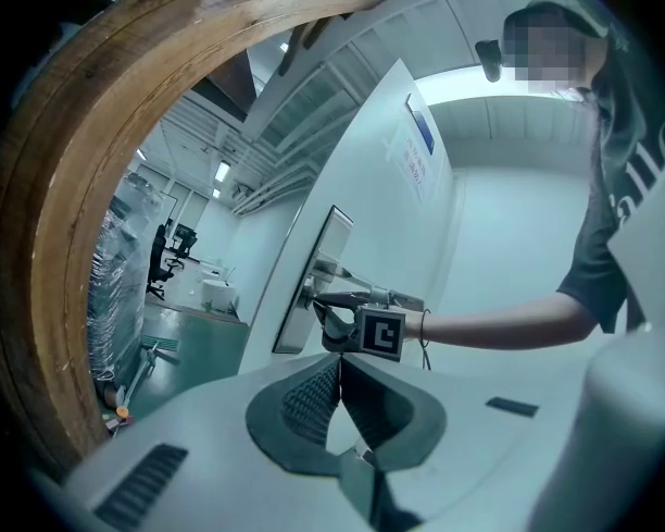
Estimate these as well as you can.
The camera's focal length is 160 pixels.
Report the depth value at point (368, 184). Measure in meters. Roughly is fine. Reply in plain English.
The distance from the camera to point (368, 184) is 0.4 metres.
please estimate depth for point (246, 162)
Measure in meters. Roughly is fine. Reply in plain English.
The estimated depth of point (246, 162) from the camera is 2.8 metres.
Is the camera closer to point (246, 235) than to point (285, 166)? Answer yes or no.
no
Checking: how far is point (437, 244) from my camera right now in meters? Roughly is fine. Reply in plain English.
The distance from the camera to point (437, 244) is 0.8 metres.
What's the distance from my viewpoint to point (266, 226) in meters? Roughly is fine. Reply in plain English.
Point (266, 226) has a depth from the camera of 3.7 metres.
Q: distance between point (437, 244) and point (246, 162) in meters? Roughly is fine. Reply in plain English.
The straight-line distance between point (437, 244) and point (246, 162) is 3.6 metres.
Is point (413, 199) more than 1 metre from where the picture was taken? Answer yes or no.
no
